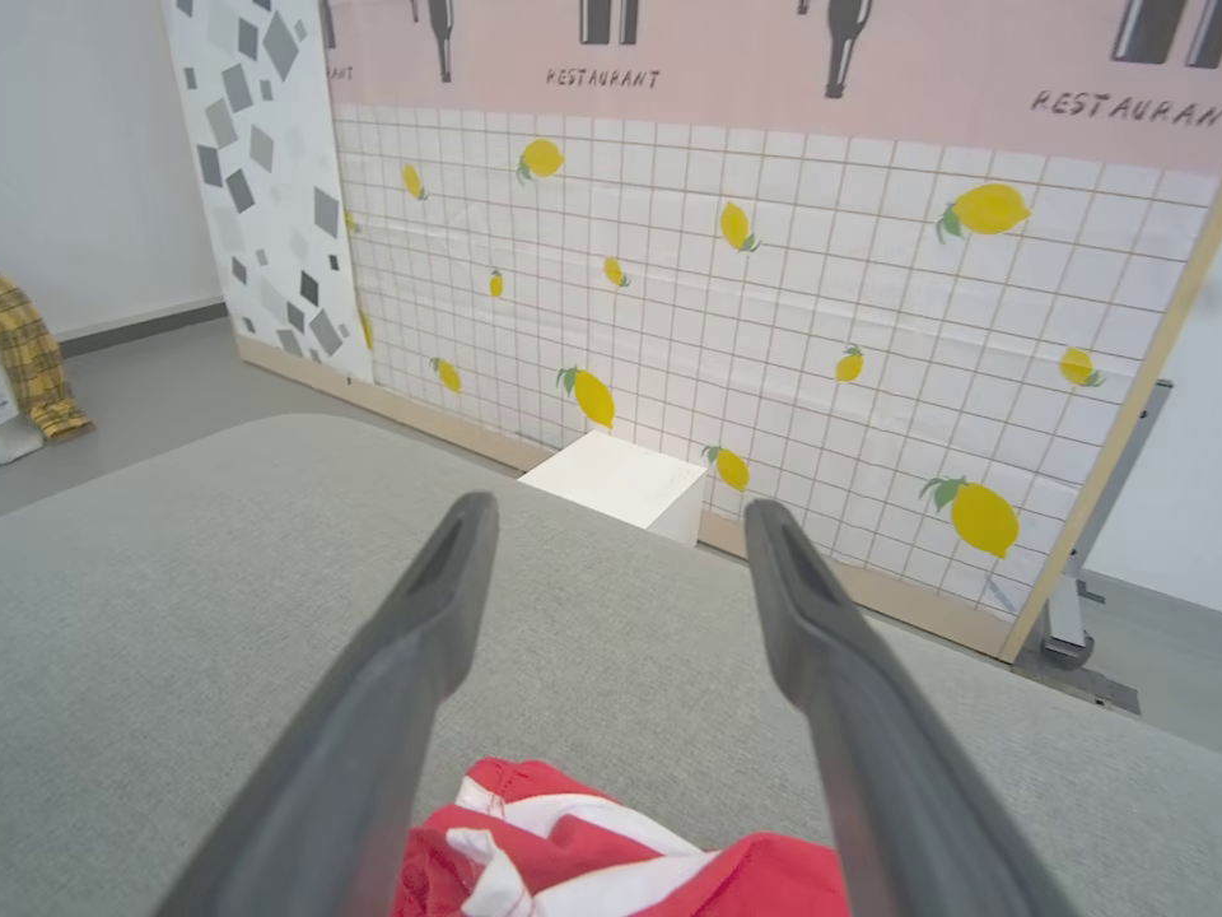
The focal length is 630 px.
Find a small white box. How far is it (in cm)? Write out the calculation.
Pixel: (616, 489)
Endpoints: (558, 453), (703, 509)
Size in pixels = sqrt((703 - 558)^2 + (509 - 453)^2) = 155 px
True size ≈ 24.3 cm
Depth = focal length * true size / size in pixels = 630 * 24.3 / 155 = 98.8 cm
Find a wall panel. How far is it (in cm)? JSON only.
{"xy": [801, 293], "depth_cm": 79.9}
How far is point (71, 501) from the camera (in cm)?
49.6
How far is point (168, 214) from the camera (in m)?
1.782
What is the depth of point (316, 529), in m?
0.446
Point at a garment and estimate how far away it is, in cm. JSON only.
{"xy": [597, 853], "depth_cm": 21.8}
